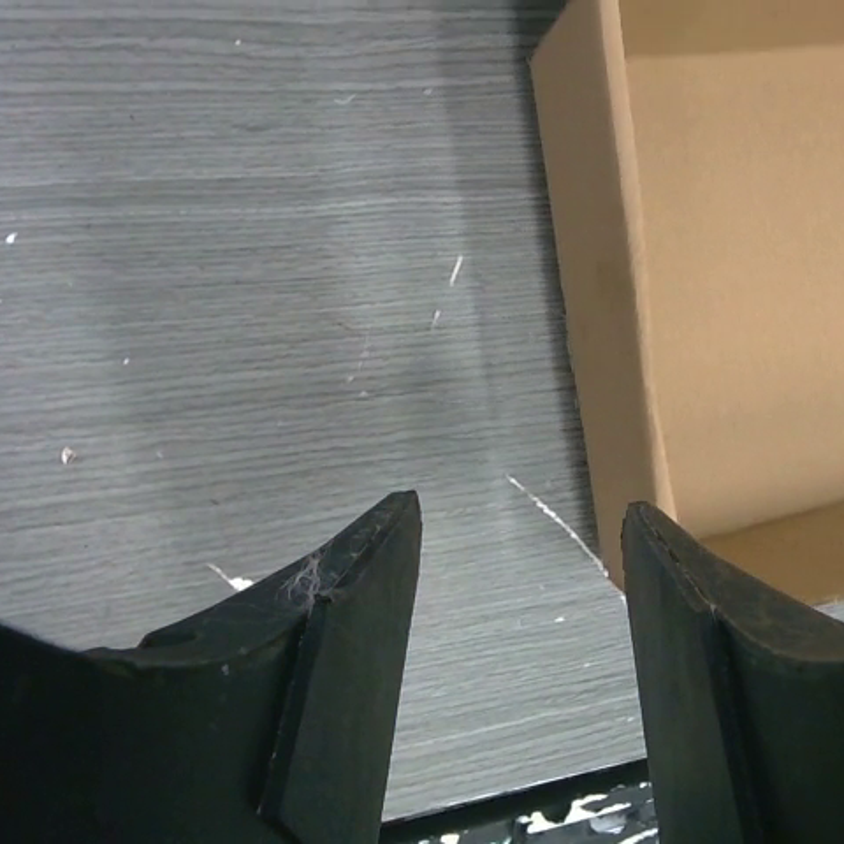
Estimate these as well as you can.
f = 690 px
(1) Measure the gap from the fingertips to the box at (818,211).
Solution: Around 19.1cm, I'd say.
